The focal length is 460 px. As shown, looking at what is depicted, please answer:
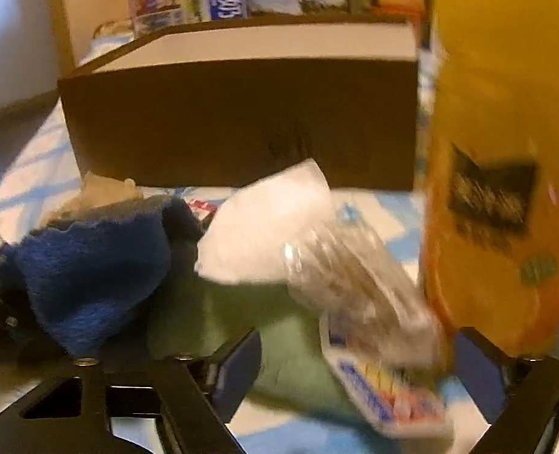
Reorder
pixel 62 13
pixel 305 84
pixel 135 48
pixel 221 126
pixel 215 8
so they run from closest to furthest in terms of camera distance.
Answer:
pixel 305 84
pixel 221 126
pixel 135 48
pixel 215 8
pixel 62 13

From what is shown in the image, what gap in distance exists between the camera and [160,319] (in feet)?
0.75

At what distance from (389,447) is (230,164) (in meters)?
0.28

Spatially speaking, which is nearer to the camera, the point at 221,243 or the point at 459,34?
the point at 459,34

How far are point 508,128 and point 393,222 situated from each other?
0.20 metres

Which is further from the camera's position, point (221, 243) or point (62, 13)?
point (62, 13)

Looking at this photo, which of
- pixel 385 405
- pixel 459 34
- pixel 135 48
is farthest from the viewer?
pixel 135 48

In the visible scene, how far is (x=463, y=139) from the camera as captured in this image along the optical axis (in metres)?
0.16

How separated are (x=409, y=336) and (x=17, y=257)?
0.604ft

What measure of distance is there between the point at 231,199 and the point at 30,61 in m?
3.04

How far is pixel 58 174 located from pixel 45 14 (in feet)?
8.69

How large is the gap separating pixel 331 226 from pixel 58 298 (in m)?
0.13

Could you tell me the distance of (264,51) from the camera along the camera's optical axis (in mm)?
566

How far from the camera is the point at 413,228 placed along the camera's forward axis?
327mm

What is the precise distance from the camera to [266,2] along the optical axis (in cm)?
100.7

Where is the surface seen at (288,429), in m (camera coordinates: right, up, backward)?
(0.002, -0.097, -0.202)

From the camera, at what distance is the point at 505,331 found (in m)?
0.19

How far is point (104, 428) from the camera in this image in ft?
0.24

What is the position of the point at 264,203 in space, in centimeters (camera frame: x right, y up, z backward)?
(-0.8, 1.2, -23.4)

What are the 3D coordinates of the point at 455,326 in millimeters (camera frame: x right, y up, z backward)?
(83, -48, -202)

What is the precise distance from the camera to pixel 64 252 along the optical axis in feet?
0.61

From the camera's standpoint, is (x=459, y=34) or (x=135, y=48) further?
(x=135, y=48)

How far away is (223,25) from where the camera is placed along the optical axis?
1.851 feet
